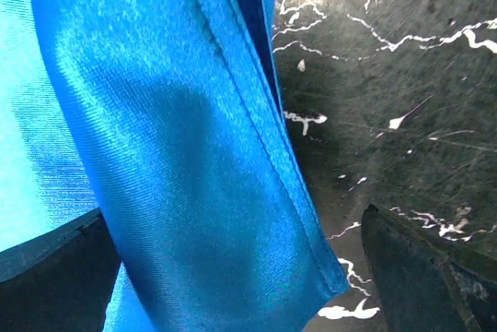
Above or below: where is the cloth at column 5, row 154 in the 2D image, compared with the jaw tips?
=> Above.
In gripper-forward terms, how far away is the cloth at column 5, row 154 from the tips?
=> Approx. 0.7 cm.
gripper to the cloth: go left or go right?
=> Left.
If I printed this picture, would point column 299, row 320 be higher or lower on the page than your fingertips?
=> Lower.
